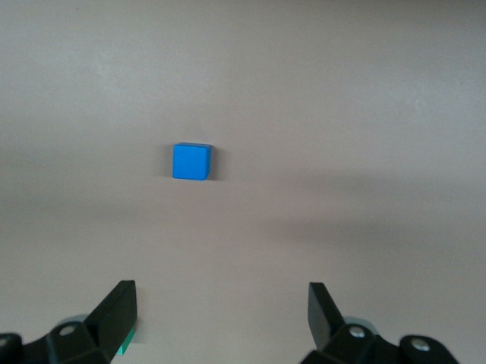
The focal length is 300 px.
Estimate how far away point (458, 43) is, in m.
0.43
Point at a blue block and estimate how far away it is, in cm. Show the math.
Position in the image: (191, 162)
Edges: (173, 160), (210, 162)
Span in pixels = sqrt((210 - 173)**2 + (162 - 160)**2) = 37 px
Physical span ~ 5.3 cm
Distance = focal length * physical span / span in pixels = 300 * 5.3 / 37 = 43.0 cm
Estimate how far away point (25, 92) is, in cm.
45.3
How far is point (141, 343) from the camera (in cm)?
55.4
